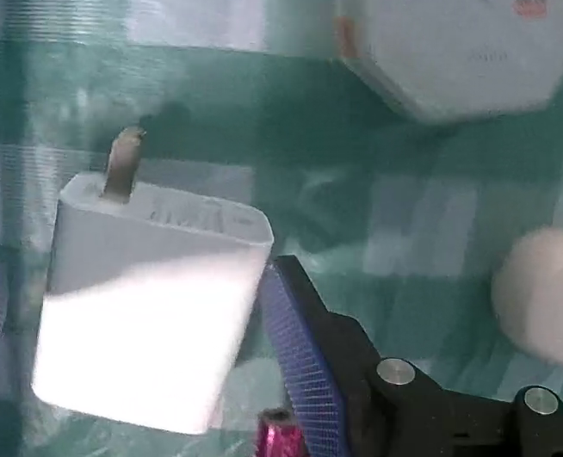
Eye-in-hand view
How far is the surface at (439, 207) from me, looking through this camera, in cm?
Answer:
about 15.9 centimeters
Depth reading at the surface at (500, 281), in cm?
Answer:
about 17.2 centimeters
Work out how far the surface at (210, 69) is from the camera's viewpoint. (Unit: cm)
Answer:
about 13.2 centimeters
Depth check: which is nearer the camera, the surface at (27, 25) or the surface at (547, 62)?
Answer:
the surface at (27, 25)
